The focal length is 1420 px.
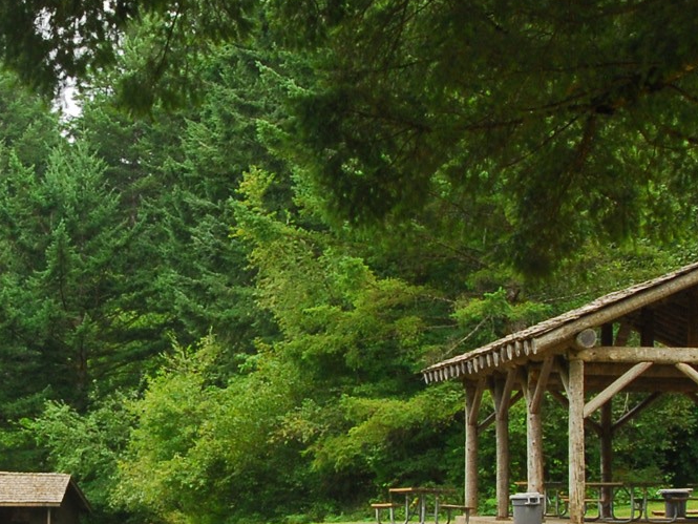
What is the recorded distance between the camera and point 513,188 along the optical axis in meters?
8.28

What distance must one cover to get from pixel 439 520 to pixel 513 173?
16335mm

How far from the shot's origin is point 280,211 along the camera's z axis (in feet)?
120

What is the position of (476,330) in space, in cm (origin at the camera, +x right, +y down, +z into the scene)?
(264, 151, 3168)

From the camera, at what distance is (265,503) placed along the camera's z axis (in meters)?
36.4

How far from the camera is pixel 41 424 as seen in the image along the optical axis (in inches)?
1742

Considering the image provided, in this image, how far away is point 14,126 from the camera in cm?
6043

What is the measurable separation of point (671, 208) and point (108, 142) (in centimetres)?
4750

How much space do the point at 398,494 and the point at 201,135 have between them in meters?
20.1

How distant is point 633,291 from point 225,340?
23369mm

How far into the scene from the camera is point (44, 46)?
7145 mm

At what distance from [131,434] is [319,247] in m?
10.4

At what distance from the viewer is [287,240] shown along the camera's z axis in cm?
3458

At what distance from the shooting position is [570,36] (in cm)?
698

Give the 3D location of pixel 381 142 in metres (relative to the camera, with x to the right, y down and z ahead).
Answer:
(0.15, -0.63, 7.75)

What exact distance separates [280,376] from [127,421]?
10.6 metres

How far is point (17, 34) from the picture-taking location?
705 centimetres

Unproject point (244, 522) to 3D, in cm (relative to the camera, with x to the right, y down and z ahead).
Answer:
(-272, 671, 3639)
